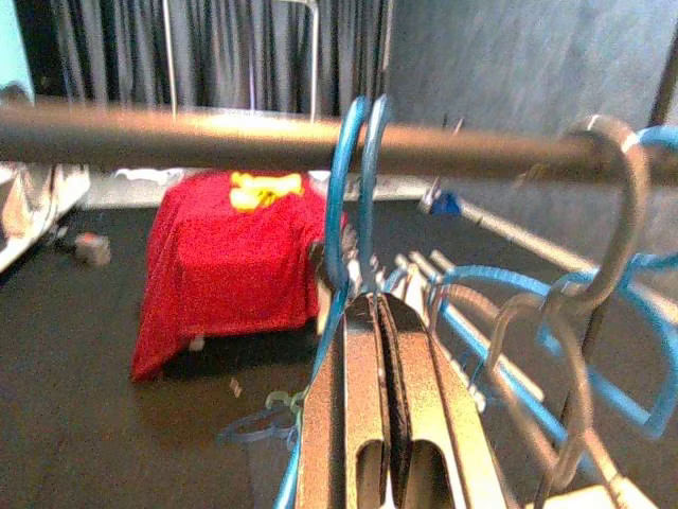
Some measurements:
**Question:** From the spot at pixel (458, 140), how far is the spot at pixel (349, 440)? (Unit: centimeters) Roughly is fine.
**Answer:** Looks like 11 cm.

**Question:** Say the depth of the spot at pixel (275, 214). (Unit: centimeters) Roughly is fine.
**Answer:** Its depth is about 133 cm.

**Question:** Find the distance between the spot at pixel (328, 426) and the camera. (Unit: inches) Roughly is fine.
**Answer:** 3 in.

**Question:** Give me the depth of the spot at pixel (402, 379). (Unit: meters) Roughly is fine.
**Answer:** Close to 0.08 m.

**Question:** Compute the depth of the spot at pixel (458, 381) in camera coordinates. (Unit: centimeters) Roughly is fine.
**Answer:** 8 cm, roughly.

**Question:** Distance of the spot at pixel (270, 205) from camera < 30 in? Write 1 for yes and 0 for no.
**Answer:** 0

